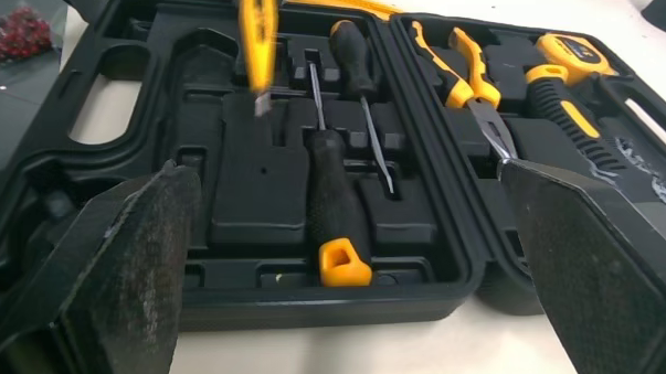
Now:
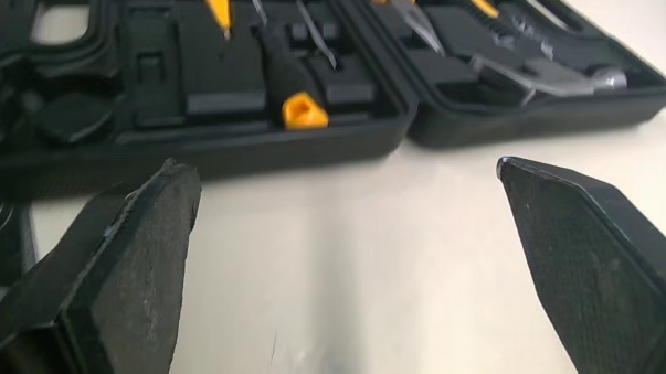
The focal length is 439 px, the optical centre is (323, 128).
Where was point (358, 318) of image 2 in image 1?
out of view
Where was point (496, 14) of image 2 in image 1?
[596, 134]
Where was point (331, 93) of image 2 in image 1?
[382, 231]
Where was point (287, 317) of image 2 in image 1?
out of view
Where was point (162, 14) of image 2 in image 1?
[219, 99]
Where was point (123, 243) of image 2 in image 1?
on the gripper
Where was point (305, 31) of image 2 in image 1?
[365, 138]
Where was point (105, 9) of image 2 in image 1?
[153, 100]
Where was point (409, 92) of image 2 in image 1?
[476, 243]
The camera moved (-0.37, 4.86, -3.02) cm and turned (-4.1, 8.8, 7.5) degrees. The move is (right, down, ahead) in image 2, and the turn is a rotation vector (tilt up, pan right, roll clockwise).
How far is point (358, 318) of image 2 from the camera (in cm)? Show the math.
In image 1: out of view, so can't triangulate
Depth ≈ 17.0 cm
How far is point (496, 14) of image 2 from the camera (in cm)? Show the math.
In image 1: (596, 134)
Lens distortion: small
Without the rotation = (596, 134) rotated by (4.1, -8.8, -7.5) degrees = (508, 74)
Shift in y = 74 − 14 = 60 px
Pixels from centre = 74 − 128 = -54 px
Depth = (focal length × move down − pixels from centre × move ahead) ÷ shift = (439 × 4.86 − (-54) × (-3.02)) ÷ 60 = (2133.54 − 163.08) ÷ 60 = 1970.46 ÷ 60 = 32.8 cm
